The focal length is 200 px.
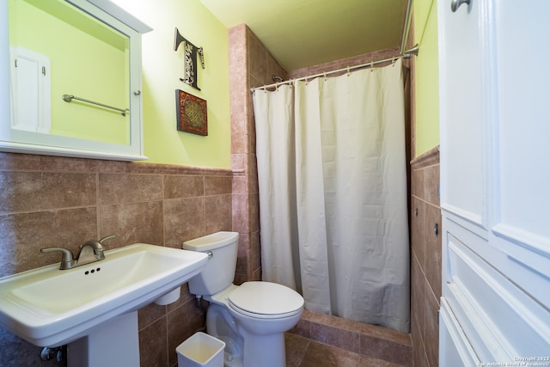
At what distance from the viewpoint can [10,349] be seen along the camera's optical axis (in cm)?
65

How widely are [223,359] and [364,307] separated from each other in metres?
0.99

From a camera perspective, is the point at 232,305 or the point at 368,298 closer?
the point at 232,305

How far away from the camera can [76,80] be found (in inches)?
33.3

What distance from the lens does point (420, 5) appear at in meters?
0.96

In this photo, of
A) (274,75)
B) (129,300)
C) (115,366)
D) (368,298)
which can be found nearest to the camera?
(129,300)

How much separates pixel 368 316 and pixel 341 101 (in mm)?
1575

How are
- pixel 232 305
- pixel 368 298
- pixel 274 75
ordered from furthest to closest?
pixel 274 75 > pixel 368 298 > pixel 232 305

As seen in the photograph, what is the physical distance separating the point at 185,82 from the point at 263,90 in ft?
2.10

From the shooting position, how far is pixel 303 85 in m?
1.64

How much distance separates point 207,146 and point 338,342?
1.65 metres

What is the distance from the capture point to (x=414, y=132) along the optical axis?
1193 millimetres

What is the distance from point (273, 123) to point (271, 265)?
1.21m

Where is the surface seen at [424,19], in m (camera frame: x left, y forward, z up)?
(-0.67, 0.91, 0.74)

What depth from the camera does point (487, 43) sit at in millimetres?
304

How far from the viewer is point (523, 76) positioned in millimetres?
247

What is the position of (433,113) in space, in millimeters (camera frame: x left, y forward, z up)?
(-619, 790, 272)

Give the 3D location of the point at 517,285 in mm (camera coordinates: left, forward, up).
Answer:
(-322, 268, -136)

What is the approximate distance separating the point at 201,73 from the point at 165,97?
385mm

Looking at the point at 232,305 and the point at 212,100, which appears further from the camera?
the point at 212,100

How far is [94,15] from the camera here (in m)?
0.86

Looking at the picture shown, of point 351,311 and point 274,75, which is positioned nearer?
point 351,311

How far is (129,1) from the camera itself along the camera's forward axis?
103cm
